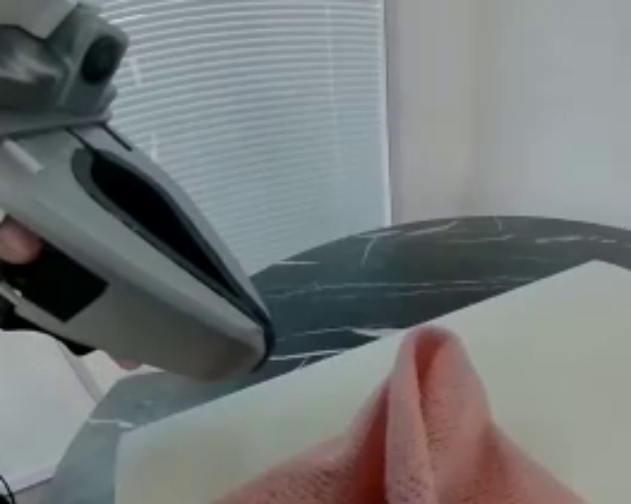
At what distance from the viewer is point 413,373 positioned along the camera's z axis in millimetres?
119

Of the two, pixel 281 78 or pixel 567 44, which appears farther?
pixel 281 78

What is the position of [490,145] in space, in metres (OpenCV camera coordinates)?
(0.538, -0.364, 1.075)

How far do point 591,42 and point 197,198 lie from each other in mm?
1063

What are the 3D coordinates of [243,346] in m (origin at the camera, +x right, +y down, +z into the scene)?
(-0.025, 0.031, 0.120)

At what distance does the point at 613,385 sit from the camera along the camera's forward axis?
121 millimetres

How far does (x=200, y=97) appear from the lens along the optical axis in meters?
0.946

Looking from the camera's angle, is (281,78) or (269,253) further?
(269,253)

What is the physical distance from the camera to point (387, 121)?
1107mm

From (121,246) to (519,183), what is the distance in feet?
3.706

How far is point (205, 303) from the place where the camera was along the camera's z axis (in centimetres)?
11.2

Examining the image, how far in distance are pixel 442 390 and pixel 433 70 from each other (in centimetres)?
117.6

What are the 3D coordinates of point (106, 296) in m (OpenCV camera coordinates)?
(-0.058, 0.010, 0.098)

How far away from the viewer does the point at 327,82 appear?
102.7 cm

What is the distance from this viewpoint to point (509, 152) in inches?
39.45

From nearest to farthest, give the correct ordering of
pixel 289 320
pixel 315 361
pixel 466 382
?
pixel 466 382 → pixel 315 361 → pixel 289 320

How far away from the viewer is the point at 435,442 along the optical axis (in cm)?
10.5

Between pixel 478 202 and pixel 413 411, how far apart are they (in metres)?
1.225

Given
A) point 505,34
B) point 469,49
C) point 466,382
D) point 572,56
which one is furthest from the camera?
point 469,49

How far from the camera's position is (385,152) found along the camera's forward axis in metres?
1.141

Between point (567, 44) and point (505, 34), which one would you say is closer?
point (567, 44)

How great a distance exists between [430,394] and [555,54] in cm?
104.5

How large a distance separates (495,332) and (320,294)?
8.46 inches
